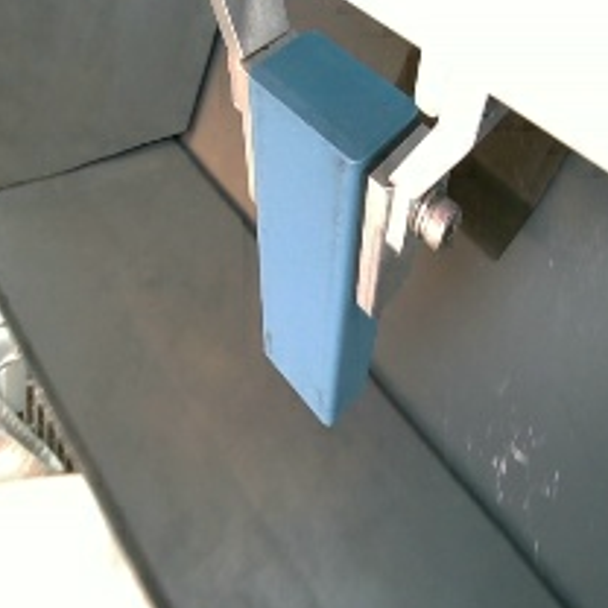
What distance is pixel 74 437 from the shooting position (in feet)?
1.234

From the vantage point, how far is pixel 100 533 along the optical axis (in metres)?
0.366

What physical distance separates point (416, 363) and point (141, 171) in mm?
304

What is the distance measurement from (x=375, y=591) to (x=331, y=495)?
5.8cm

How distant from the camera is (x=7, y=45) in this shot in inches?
16.29

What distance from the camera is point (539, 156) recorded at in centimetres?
28.9

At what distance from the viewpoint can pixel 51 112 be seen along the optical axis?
0.442 meters

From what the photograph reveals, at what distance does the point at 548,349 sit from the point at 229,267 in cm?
26.1

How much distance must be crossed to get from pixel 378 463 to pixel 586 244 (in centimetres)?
18.0

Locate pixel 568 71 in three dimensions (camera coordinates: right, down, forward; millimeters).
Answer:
(38, -25, 66)

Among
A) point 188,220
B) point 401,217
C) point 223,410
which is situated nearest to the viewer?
point 401,217

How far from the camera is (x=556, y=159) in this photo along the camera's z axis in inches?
11.19

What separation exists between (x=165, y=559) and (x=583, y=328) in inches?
12.34

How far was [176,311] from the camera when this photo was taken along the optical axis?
40.2 cm

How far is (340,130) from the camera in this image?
11.1 centimetres

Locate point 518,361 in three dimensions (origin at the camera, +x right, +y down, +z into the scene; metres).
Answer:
(0.149, 0.030, 0.315)

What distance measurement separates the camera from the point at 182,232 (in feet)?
1.417

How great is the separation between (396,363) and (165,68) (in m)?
0.299

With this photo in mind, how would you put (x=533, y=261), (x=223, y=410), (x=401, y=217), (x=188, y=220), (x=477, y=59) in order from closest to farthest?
(x=477, y=59) → (x=401, y=217) → (x=533, y=261) → (x=223, y=410) → (x=188, y=220)

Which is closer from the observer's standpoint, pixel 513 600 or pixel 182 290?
pixel 513 600

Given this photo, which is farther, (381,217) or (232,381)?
(232,381)

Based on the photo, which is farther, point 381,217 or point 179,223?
point 179,223

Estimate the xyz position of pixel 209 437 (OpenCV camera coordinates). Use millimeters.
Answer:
(-76, 80, 361)
